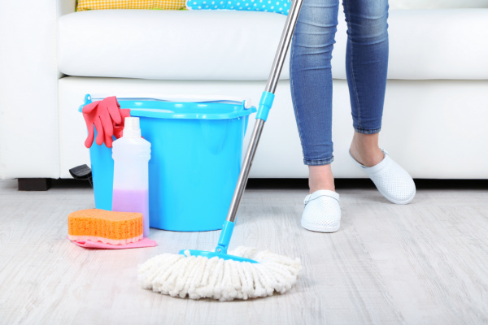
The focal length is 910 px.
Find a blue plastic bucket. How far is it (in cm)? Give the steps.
Pixel: (183, 160)
Endpoints: (97, 207), (254, 111)
Span in the image = √((254 - 97)² + (207 - 111)²) = 184 px
Physical span ≈ 38.7 cm
Distance from the camera = focal length · physical span / span in the image = 910 · 38.7 / 184 = 191.4 cm
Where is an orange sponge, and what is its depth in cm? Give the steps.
Pixel: (105, 226)
Endpoints: (67, 224), (142, 228)
Span in the image = √((142 - 67)² + (228 - 224)²) = 75 px
Physical span ≈ 14.8 cm
Distance from the camera = focal length · physical span / span in the image = 910 · 14.8 / 75 = 179.6 cm
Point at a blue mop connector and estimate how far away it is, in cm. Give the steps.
Pixel: (220, 247)
Endpoints: (180, 253), (257, 262)
Span in the image = √((257 - 180)² + (262 - 253)²) = 78 px
Physical span ≈ 13.6 cm
Distance from the camera = focal length · physical span / span in the image = 910 · 13.6 / 78 = 158.7 cm
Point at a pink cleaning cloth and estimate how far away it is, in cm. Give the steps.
Pixel: (115, 246)
Endpoints: (73, 243), (157, 244)
Span in the image = √((157 - 73)² + (244 - 243)²) = 84 px
Physical span ≈ 16.7 cm
Distance from the camera = focal length · physical span / span in the image = 910 · 16.7 / 84 = 180.9 cm
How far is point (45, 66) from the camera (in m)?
2.21
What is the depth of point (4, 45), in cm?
219.0
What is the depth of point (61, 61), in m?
2.19
